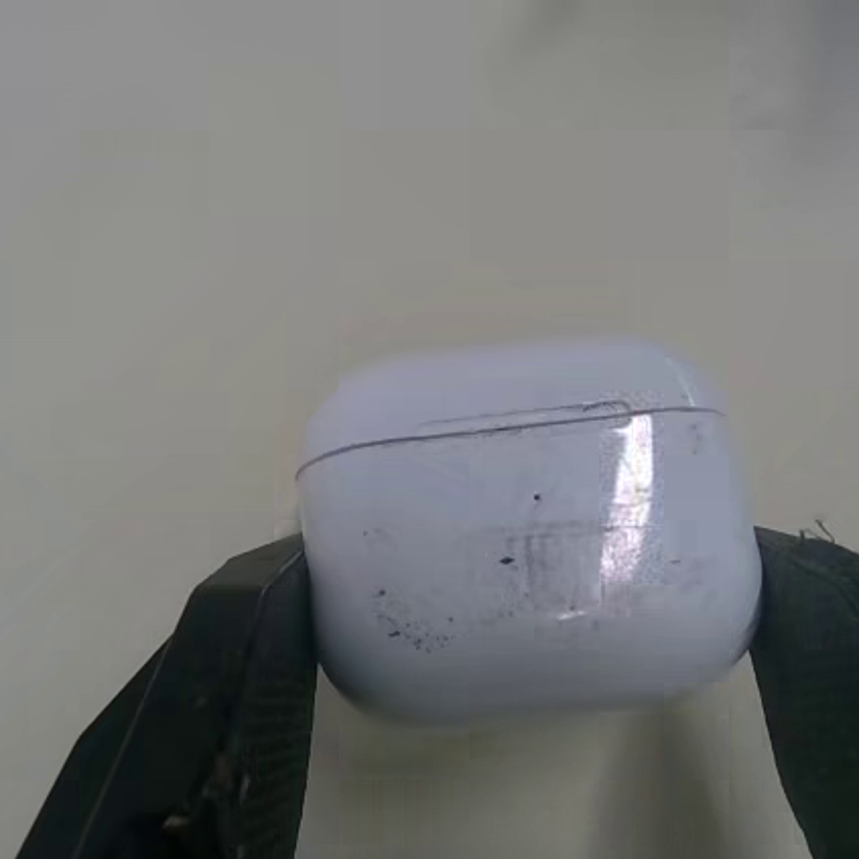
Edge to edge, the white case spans 4.8 centimetres.
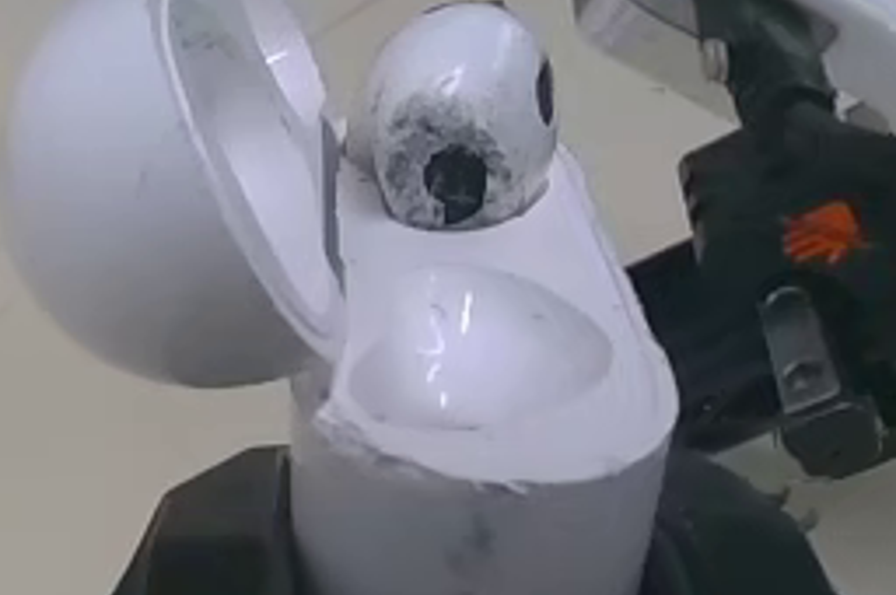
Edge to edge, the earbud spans 1.1 centimetres.
